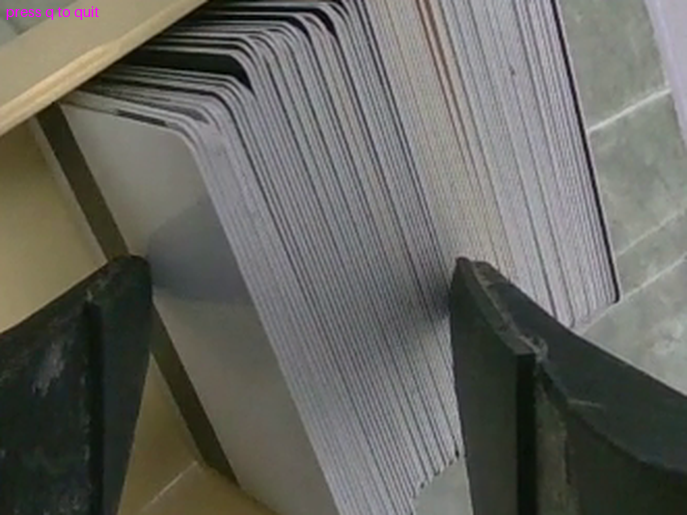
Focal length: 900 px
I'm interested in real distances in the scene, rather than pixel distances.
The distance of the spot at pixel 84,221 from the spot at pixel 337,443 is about 6.1 cm.
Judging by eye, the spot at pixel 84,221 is 16.3 cm from the camera.
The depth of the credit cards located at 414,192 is 14.0 cm.
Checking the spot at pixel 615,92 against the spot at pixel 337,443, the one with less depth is the spot at pixel 337,443.
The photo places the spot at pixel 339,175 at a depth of 13.0 cm.
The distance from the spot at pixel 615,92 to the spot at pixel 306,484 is 16.9 cm.
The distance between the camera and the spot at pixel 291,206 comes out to 12.7 cm.
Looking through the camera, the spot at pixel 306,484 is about 15.2 cm away.
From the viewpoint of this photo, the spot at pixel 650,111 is 28.2 cm away.
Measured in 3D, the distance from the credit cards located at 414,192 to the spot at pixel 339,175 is 1.5 cm.
